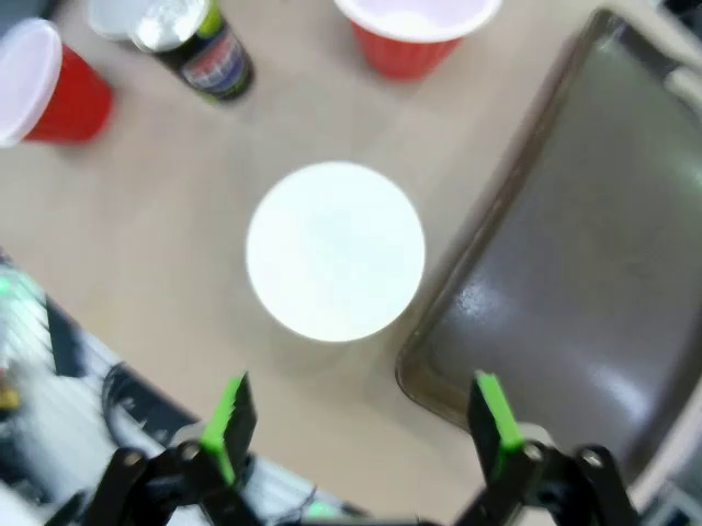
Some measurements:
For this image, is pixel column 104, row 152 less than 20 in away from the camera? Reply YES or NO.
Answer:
YES.
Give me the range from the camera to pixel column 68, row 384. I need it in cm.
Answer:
About 47.8 cm.
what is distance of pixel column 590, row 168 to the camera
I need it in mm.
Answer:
About 281 mm.
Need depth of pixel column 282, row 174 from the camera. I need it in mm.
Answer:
About 295 mm.
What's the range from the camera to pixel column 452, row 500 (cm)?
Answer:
About 31.7 cm.
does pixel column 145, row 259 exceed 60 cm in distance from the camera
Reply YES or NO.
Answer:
NO.
